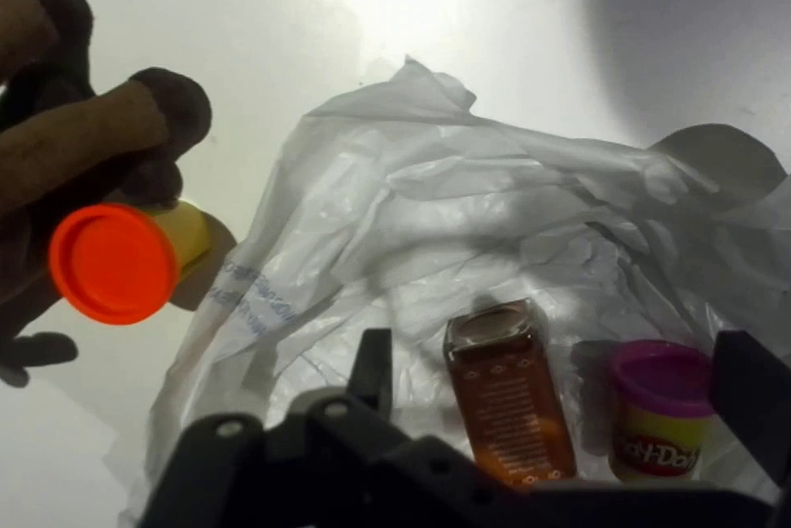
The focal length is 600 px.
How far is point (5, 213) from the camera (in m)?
0.24
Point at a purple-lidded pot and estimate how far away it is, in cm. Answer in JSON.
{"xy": [659, 415], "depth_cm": 24.9}
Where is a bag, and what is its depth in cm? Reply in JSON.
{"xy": [488, 176], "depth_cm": 25.4}
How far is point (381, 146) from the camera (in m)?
0.25
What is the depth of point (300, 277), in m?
0.26
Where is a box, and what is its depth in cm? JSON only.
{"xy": [510, 399], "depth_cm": 25.6}
